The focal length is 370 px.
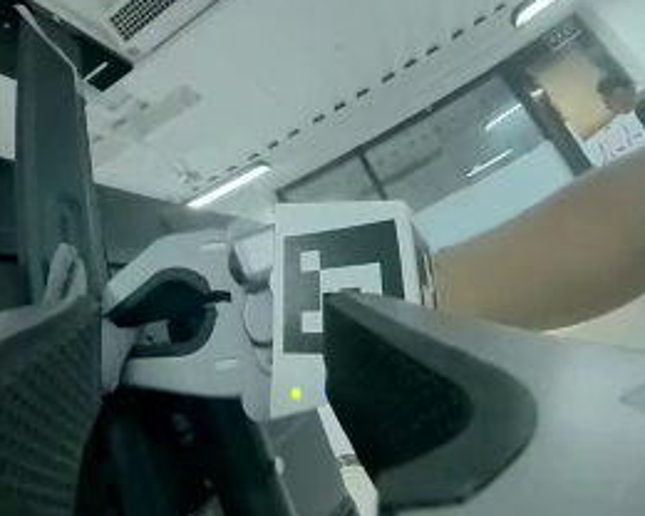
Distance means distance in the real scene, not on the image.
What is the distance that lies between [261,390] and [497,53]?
399.7 cm

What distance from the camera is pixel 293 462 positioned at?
23.21 inches

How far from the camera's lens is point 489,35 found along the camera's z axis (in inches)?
119.22

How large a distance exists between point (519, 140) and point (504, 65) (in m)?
0.755

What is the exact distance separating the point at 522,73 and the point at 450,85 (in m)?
0.741

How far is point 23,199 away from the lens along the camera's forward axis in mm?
200

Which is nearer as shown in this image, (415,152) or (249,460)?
(249,460)

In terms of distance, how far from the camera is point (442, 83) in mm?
3379

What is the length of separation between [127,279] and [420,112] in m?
3.925

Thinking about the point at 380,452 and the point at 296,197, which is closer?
the point at 380,452

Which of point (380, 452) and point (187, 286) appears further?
point (187, 286)

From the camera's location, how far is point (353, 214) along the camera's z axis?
0.167 metres

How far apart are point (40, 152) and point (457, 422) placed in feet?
0.957

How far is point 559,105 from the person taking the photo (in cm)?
326.9

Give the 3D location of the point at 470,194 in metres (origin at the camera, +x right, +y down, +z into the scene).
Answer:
(1.400, -0.531, 3.600)

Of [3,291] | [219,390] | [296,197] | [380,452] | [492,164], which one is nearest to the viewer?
[380,452]

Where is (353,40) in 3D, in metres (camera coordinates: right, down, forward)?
(0.293, -1.503, 2.412)

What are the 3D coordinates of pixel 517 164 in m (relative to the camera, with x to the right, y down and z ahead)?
(1.859, -0.758, 3.483)

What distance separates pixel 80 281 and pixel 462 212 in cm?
372.8

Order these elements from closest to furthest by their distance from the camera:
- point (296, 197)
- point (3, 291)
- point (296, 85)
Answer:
point (3, 291)
point (296, 85)
point (296, 197)

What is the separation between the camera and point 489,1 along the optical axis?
271.0 centimetres

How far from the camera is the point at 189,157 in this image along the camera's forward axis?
3.040 meters

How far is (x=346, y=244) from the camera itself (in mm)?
166
